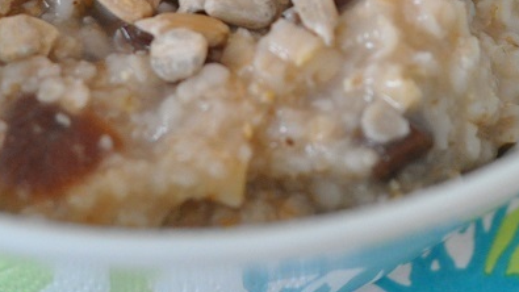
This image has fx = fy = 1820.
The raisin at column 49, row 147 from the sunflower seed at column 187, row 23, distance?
Approximately 23 mm.
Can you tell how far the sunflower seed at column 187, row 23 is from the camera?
Approximately 218 mm.
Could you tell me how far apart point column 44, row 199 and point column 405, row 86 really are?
Approximately 43 mm.
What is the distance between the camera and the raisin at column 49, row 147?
Approximately 207 mm.
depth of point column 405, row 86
Approximately 210 mm.
